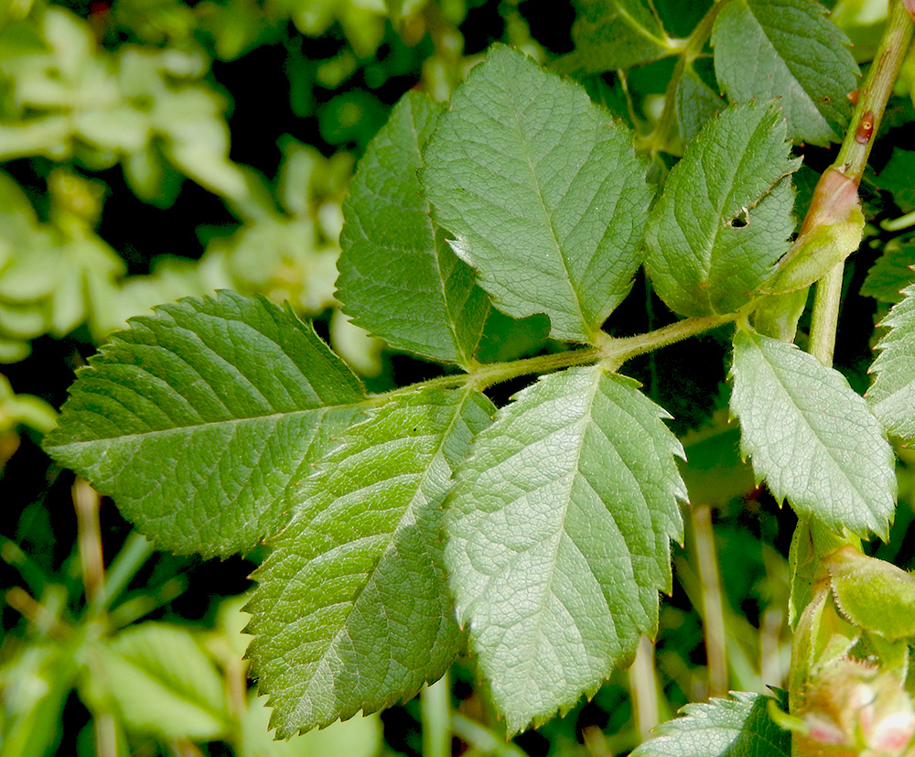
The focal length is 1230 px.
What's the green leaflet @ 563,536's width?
Around 1.9cm
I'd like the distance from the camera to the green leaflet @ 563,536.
Around 10.3cm
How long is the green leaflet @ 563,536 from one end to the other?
Around 3.1cm
